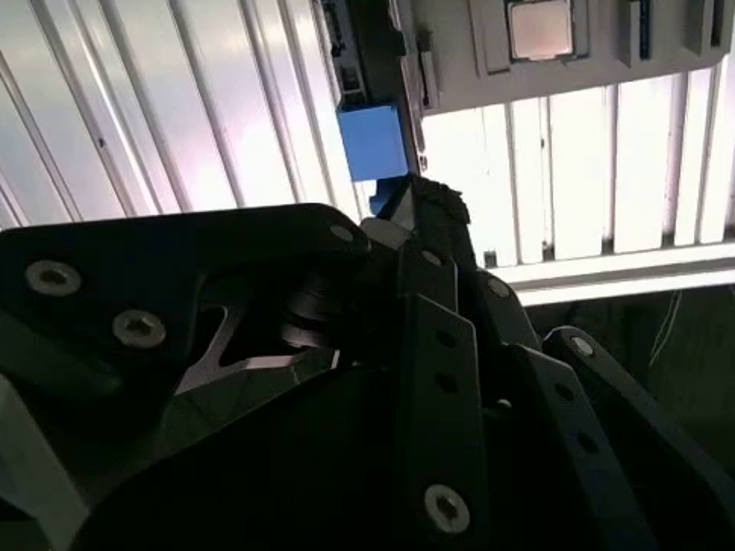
Give me the range from the camera to the surface at (5, 71).
The scene depth at the surface at (5, 71) is 368 mm.
the depth at the surface at (59, 519)?
The surface at (59, 519) has a depth from the camera of 67 mm.
The surface at (332, 85) — depth?
The scene depth at the surface at (332, 85) is 360 mm.
From this vantage point, how far off is the surface at (659, 141)?
From the viewpoint of this photo, the surface at (659, 141) is 360 mm away.
From the camera's point of view, is the surface at (456, 38) more than 200 mm away?
Yes.
